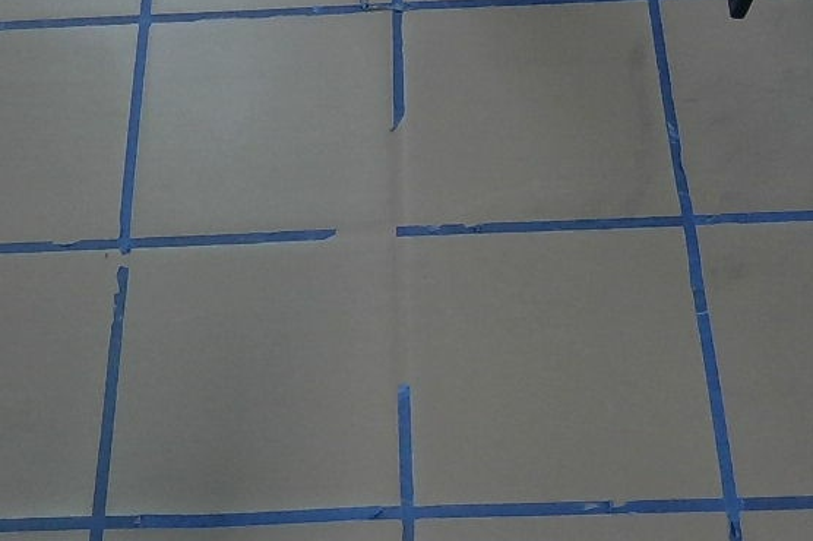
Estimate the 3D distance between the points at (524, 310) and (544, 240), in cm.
6.6
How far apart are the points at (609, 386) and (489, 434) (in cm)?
10.5
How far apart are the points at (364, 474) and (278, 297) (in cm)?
16.9
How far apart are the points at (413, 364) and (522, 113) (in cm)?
26.0
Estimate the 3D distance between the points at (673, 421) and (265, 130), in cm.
43.6
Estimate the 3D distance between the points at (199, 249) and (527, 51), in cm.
35.2
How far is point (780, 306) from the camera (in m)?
0.84
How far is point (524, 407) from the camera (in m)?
0.81
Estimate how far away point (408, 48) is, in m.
0.96
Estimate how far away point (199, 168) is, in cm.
92.1
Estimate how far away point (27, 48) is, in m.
0.99
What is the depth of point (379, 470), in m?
0.80
